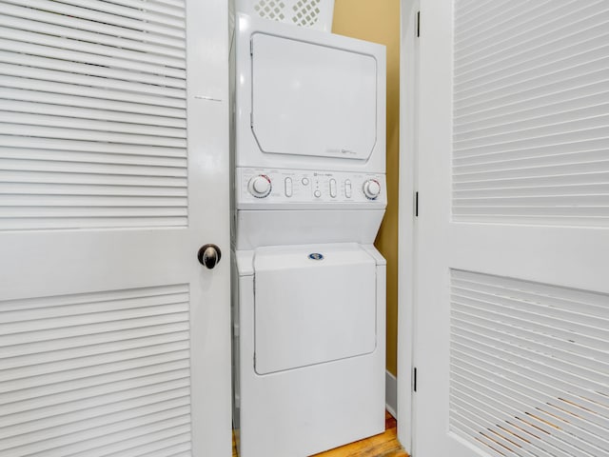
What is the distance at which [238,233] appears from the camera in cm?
111

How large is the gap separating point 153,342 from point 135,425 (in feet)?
0.79

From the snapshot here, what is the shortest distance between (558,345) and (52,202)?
142cm

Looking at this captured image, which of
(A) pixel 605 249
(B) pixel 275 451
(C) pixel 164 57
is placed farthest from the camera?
(B) pixel 275 451

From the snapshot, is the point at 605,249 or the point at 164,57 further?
the point at 164,57

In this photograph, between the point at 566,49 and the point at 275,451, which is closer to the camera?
the point at 566,49

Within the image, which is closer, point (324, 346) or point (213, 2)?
point (213, 2)

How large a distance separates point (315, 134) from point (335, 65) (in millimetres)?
304

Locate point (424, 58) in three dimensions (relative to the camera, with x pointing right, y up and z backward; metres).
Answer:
(0.46, 0.66, -1.10)

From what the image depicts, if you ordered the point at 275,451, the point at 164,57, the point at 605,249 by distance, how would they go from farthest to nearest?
the point at 275,451, the point at 164,57, the point at 605,249

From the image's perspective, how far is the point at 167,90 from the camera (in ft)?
2.75

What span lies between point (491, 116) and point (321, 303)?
0.89 m

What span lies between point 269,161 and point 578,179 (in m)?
0.93

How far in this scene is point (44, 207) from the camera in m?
0.74

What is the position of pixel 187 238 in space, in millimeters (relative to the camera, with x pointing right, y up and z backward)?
(-357, -31, -874)

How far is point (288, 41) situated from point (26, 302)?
1.18 m

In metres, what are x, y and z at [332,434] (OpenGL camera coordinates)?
(0.12, -0.87, -1.20)

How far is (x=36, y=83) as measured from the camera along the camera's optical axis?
72cm

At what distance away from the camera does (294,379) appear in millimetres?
1126

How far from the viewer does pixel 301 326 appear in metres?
1.13

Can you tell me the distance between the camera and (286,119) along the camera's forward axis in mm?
1102

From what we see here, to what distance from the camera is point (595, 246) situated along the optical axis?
0.71 meters

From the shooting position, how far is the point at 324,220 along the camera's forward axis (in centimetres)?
120
